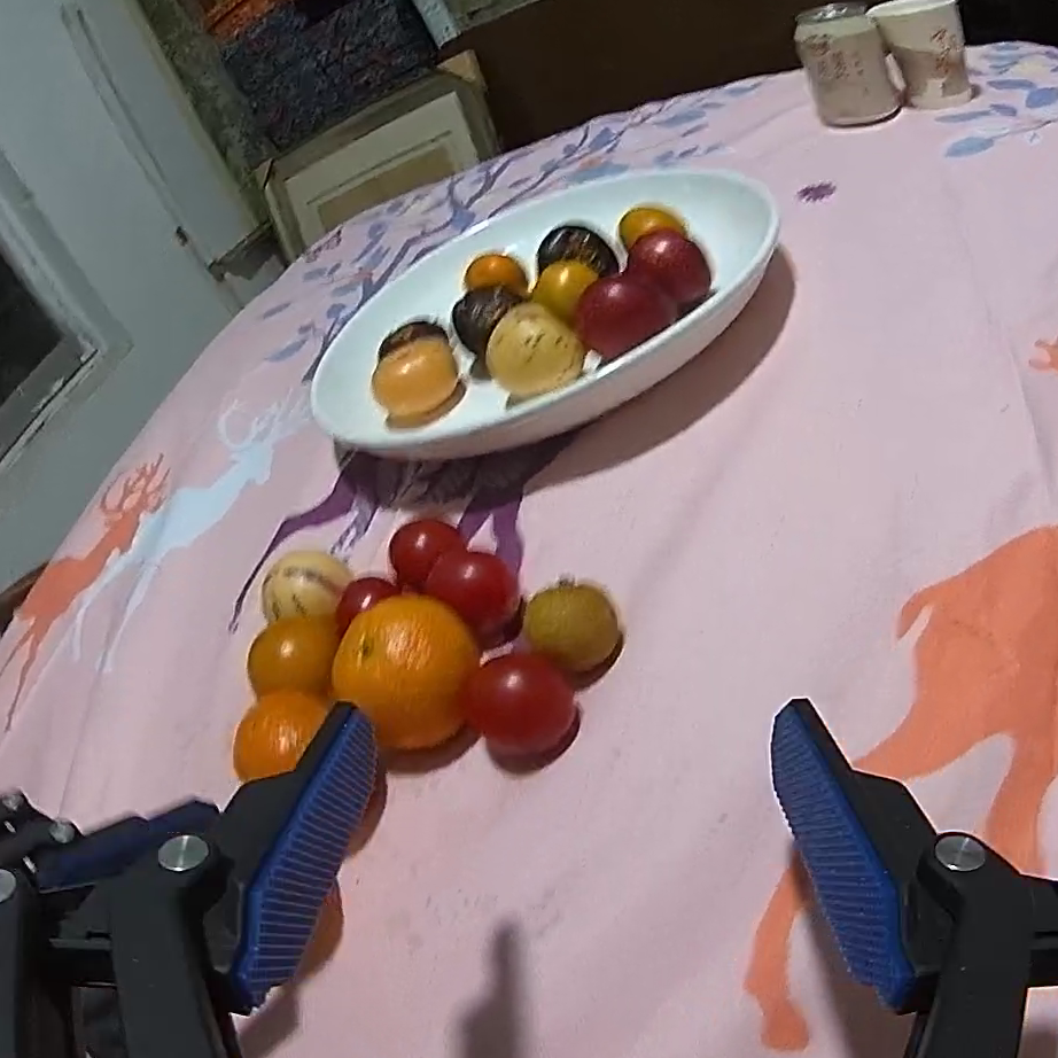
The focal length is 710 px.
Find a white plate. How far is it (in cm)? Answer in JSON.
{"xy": [728, 211], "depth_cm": 34.5}
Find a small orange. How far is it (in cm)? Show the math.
Position in the image: (409, 658)
Edge pixels: (382, 747), (425, 597)
Span in pixels = √((425 − 382)² + (747 − 597)²) = 156 px
Physical span ≈ 4.7 cm
Depth = focal length × physical span ÷ span in pixels = 710 × 4.7 ÷ 156 = 21.4 cm
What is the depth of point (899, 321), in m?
0.263
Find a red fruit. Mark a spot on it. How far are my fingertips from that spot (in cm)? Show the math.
Where the fingertips would meet: at (582, 726), depth ≈ 12.9 cm
Red fruit: at (414, 549), depth ≈ 24.8 cm
Ahead = object depth − fingertip depth = 24.8 − 12.9 = 11.9 cm
Right of the fingertips ≈ -5.9 cm
Down from the fingertips ≈ -3.0 cm
Total distance = √(ahead² + right² + down²) = √(11.9² + (-5.9)² + (-3.0)²) = 13.6 cm
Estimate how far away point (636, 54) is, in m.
1.161
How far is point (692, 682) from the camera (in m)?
0.192
